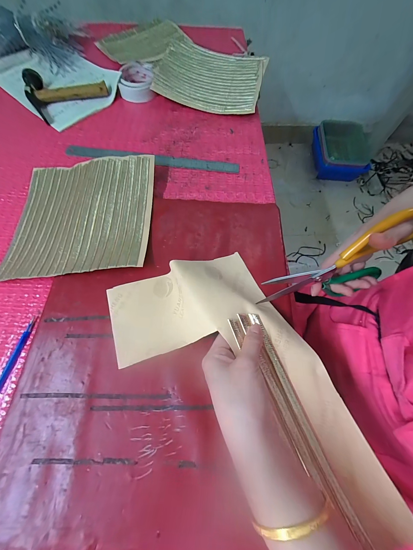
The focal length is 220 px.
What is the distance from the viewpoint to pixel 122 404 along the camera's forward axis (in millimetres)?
227

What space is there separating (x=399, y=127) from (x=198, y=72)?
1471mm

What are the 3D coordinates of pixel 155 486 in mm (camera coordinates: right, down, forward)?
(-48, 197, 201)

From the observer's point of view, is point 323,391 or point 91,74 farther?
point 91,74

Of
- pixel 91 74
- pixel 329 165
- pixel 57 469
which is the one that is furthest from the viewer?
pixel 329 165

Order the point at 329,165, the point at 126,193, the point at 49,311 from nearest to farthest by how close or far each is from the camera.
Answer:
1. the point at 49,311
2. the point at 126,193
3. the point at 329,165

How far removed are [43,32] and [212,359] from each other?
2.499ft

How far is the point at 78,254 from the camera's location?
0.29 metres

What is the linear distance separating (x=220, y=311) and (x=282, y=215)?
125.8 centimetres

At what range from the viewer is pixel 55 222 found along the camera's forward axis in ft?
1.06

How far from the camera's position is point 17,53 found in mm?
496

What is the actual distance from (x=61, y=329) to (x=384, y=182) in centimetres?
189.0

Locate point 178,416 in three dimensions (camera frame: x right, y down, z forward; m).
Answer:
(-0.029, 0.147, 0.224)

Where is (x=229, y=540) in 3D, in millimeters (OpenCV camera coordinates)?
(20, 236, 192)

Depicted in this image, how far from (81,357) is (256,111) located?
535 mm

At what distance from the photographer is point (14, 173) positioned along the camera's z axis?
376mm

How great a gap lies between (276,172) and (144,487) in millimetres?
1630

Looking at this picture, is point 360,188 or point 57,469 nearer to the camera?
point 57,469

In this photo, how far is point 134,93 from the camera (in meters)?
0.46

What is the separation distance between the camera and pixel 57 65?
19.38 inches

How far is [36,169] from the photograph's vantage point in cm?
37.4

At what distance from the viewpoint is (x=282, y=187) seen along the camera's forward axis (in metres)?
1.40

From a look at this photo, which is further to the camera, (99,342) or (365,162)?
(365,162)
